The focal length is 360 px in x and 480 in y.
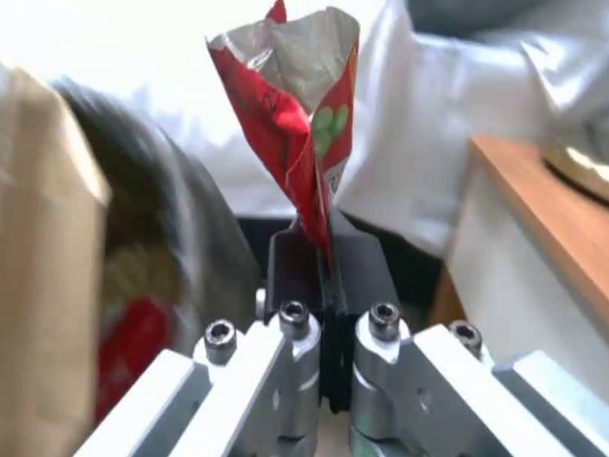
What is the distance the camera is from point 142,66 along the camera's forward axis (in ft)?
1.634

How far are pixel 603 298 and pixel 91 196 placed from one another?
0.343 m

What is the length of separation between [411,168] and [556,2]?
0.237 m

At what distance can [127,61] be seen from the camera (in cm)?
50.1

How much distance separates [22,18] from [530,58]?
72.6 centimetres

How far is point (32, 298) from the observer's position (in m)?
0.210

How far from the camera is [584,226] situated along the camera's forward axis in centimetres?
33.0

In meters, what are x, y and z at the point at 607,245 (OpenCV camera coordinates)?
(0.248, 0.010, 0.306)

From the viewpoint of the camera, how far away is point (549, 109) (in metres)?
0.485

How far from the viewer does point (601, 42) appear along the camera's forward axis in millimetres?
470

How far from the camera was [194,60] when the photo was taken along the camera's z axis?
0.493 metres

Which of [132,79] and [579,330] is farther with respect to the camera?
[132,79]

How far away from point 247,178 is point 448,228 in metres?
0.311

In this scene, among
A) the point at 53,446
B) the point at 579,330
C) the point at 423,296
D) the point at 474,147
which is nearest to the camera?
the point at 53,446

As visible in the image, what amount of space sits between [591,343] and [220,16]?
494mm

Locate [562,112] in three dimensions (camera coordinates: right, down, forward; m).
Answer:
(0.328, -0.111, 0.471)

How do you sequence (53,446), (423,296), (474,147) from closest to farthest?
(53,446)
(474,147)
(423,296)

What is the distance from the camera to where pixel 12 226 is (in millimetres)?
208

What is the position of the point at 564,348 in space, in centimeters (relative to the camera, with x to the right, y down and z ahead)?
(21.9, 7.6, 31.3)

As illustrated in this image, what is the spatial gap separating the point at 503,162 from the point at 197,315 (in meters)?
0.395

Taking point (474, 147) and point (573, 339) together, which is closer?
point (573, 339)

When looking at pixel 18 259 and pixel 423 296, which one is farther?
pixel 423 296

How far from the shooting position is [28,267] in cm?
21.0
